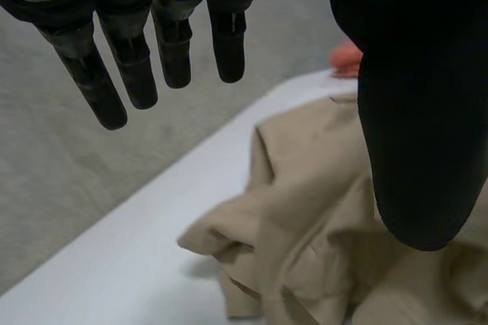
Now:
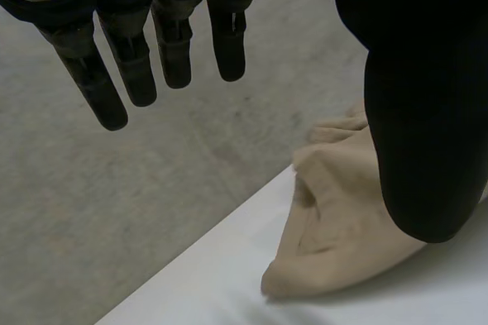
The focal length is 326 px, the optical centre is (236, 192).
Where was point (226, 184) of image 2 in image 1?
[91, 195]
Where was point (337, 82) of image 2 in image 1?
[206, 99]
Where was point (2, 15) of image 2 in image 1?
out of view
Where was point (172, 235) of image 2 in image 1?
[26, 249]
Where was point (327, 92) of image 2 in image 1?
[197, 107]
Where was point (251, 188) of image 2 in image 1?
[118, 198]
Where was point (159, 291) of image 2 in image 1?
[6, 314]
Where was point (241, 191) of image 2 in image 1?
[107, 201]
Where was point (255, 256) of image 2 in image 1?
[114, 274]
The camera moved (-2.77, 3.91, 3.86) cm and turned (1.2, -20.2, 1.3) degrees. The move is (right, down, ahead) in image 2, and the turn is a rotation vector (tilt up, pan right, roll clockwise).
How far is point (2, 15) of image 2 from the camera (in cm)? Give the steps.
In image 1: out of view, so can't triangulate
Depth: about 50.9 cm
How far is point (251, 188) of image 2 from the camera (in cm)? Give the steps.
In image 1: (118, 198)
Lens distortion: small
Without the rotation = (118, 198) rotated by (-1.2, 20.2, -1.3) degrees = (238, 206)
Disparity in y = 206 - 188 = 18 px
Pixels from centre = 206 - 192 = 14 px
Depth = (focal length * move down - pixels from centre * move ahead) / disparity = (326 * 3.91 - 14 * 3.86) / 18 = (1274.66 - 54.04) / 18 = 1220.62 / 18 = 67.8 cm
